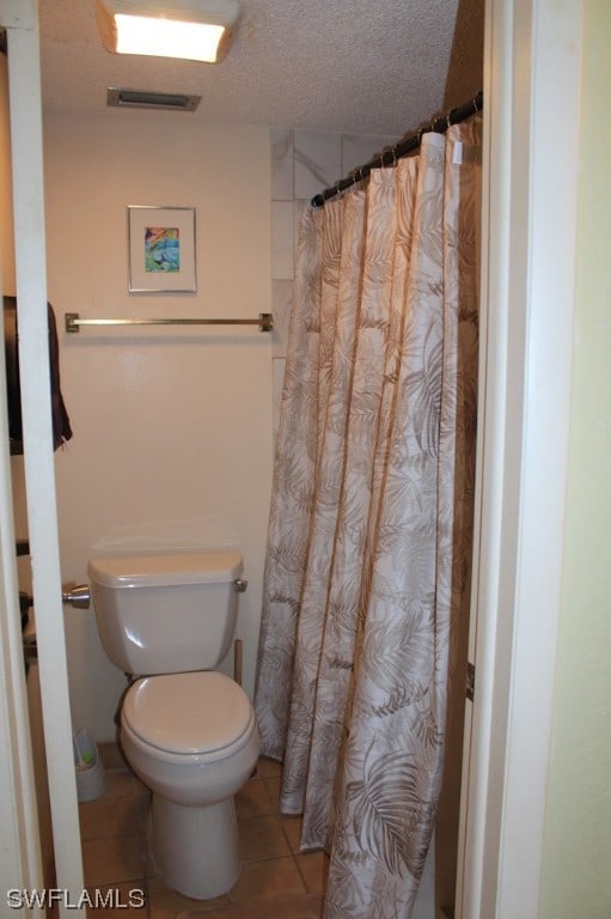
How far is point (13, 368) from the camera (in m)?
1.06
